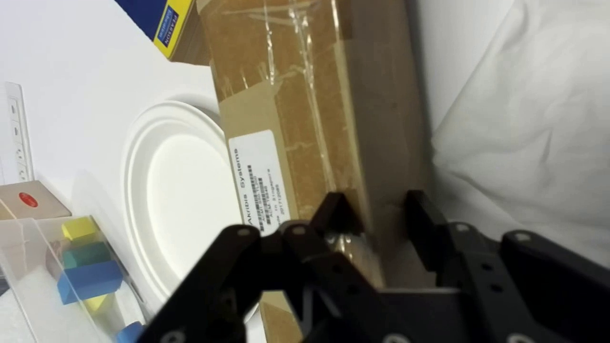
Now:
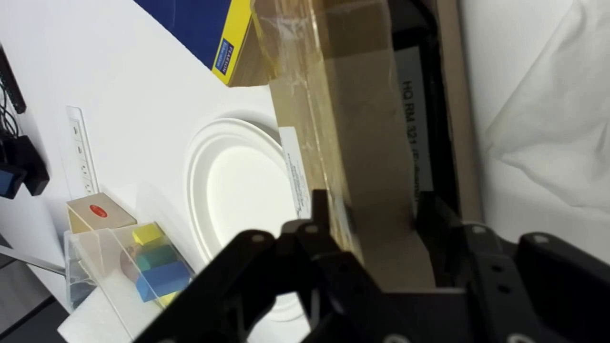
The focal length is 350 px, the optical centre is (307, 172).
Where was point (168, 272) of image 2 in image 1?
[98, 272]
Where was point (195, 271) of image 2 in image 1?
[129, 272]
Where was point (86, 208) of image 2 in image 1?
[15, 195]
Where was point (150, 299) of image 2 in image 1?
[72, 301]
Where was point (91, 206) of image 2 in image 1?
[21, 193]
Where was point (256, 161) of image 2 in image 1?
[199, 154]
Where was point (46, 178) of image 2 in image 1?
out of view
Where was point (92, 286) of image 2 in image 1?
[10, 282]
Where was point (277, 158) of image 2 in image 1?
[222, 150]
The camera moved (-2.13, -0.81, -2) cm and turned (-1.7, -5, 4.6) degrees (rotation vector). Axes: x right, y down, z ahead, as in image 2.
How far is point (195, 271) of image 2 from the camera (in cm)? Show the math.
Match in image 1: (129, 272)
Lens distortion: small
Without the rotation = (129, 272) rotated by (1.7, 5, -4.6) degrees = (175, 269)
Shift in x = 175 − 195 = -20 px
Pixels from centre = 175 − 307 = -132 px
Depth = (focal length × move right − pixels from centre × move ahead) / shift = (350 × (-2.13) − (-132) × (-2)) / (-20) = (-745.5 − 264) / (-20) = -1009.5 / (-20) = 50.5 cm
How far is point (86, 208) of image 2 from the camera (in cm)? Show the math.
Match in image 1: (15, 195)
Lens distortion: small
Without the rotation = (15, 195) rotated by (1.7, 5, -4.6) degrees = (66, 204)
Shift in x = 66 − 86 = -20 px
Pixels from centre = 66 − 307 = -241 px
Depth = (focal length × move right − pixels from centre × move ahead) / shift = (350 × (-2.13) − (-241) × (-2)) / (-20) = (-745.5 − 482) / (-20) = -1227.5 / (-20) = 61.4 cm
